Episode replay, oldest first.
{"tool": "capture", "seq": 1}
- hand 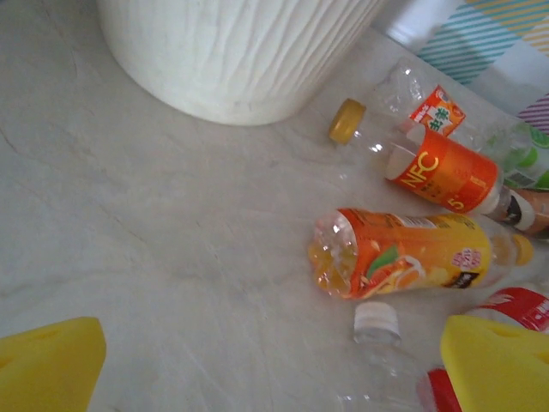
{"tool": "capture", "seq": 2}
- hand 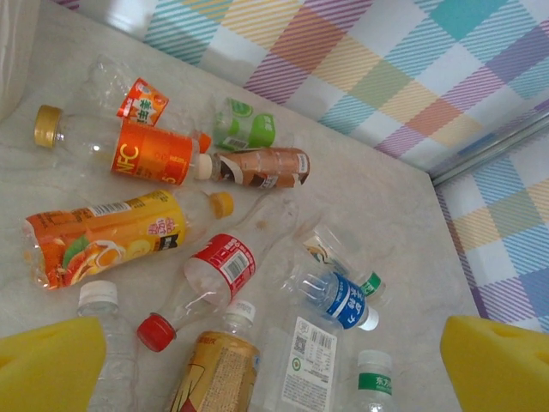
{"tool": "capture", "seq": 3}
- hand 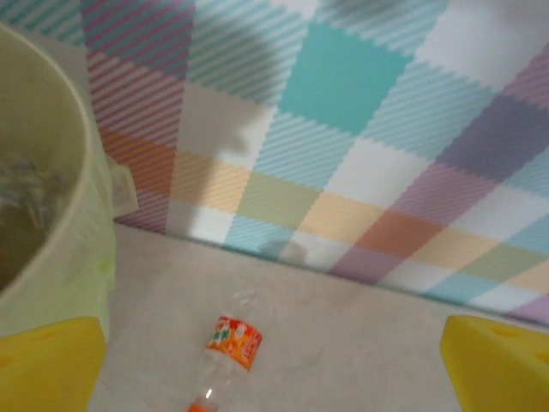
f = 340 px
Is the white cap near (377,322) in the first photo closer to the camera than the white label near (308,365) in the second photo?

yes

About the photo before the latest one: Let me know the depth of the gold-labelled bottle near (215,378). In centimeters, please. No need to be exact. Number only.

28

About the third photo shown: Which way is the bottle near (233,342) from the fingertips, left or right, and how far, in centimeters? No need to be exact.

left 4

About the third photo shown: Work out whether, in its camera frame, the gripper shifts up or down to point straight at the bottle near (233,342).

down

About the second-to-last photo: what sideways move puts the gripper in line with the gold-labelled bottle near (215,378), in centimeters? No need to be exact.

left 5

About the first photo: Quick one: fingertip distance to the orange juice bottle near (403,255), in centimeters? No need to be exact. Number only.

16

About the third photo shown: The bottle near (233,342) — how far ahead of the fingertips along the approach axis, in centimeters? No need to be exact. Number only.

20

